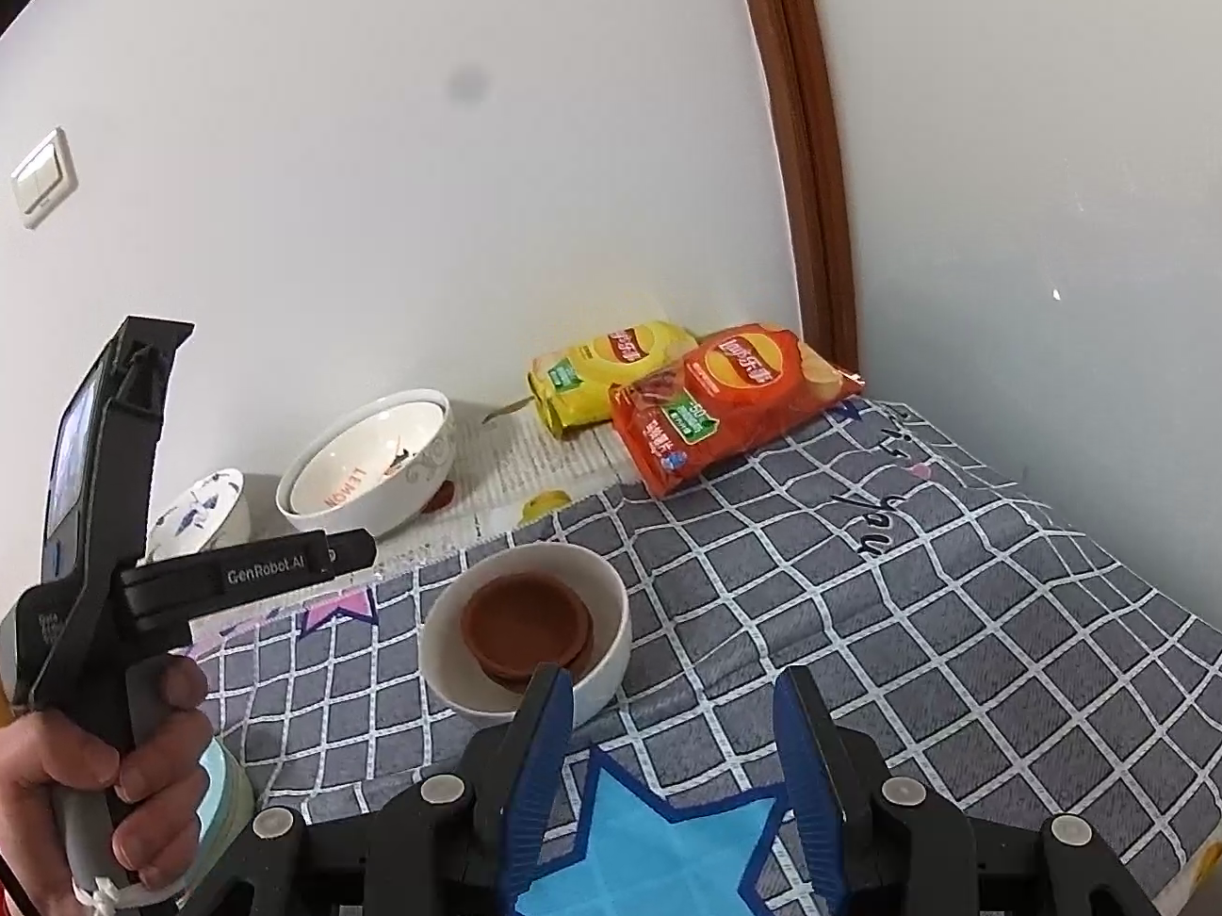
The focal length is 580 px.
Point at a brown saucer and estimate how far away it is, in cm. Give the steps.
Location: (526, 622)
Opposite edges: (467, 647), (585, 605)
Size in the image = sqrt((585 - 467)**2 + (647 - 605)**2) = 125 px
Actual size ~ 7.3 cm
Depth = focal length * actual size / size in the image = 580 * 7.3 / 125 = 33.9 cm
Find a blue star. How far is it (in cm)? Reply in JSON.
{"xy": [662, 891], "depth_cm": 24.1}
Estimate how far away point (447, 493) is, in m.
0.52
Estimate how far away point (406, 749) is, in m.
0.32
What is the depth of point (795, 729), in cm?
9.8
